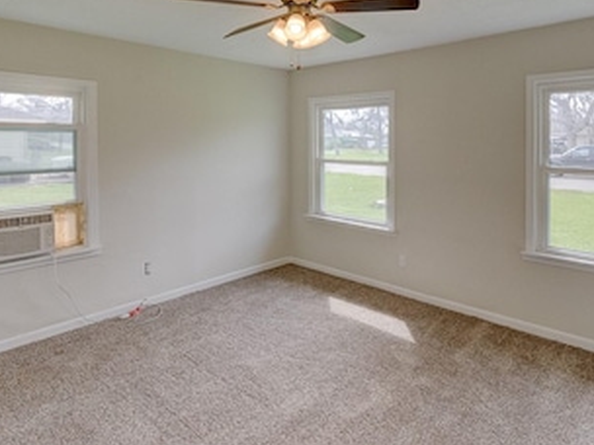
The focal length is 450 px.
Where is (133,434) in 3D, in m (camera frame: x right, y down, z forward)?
(-0.79, 1.03, 2.62)

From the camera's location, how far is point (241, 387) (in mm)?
2972

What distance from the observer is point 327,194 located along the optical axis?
16.7 ft

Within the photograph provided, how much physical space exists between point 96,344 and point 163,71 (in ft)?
7.46

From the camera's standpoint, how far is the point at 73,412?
9.27 ft

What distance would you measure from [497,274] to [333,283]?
1.69 meters

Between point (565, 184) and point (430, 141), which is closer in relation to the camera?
point (565, 184)

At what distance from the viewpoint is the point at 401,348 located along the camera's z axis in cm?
335

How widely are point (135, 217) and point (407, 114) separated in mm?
2590

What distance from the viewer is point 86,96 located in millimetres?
3730

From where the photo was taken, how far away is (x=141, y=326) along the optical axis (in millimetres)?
3908

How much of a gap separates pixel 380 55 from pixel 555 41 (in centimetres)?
163

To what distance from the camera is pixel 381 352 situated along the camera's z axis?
3.31m

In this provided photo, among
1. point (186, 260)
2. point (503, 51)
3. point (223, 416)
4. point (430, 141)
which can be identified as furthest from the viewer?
point (186, 260)

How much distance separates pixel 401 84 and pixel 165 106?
2.18m

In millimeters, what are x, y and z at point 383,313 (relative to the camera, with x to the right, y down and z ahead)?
(784, 736, 3990)

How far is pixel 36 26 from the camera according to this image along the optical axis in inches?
134

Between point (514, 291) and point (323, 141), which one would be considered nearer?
point (514, 291)

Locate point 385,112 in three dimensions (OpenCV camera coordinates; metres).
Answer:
(0.91, -1.12, 4.29)

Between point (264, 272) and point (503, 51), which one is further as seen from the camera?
point (264, 272)

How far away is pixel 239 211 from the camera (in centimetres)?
495

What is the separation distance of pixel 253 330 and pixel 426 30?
106 inches

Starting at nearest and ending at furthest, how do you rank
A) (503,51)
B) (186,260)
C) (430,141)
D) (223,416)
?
1. (223,416)
2. (503,51)
3. (430,141)
4. (186,260)
